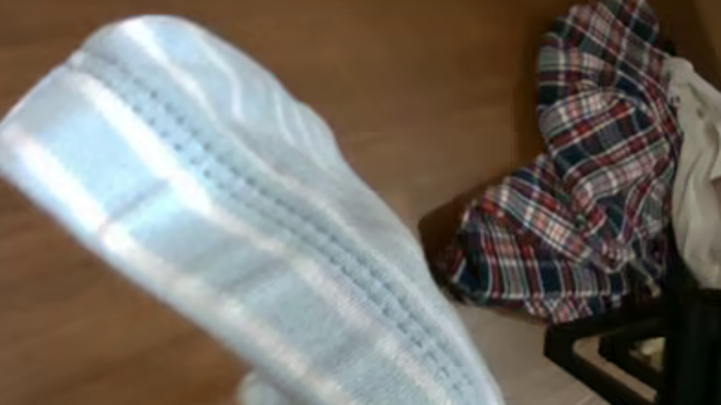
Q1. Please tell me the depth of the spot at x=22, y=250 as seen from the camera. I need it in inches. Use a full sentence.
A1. The range from the camera to the spot at x=22, y=250 is 13.7 in.

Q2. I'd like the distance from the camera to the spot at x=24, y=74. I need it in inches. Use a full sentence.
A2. In this image, the depth of the spot at x=24, y=74 is roughly 14.6 in.

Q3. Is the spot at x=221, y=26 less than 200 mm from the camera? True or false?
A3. False.

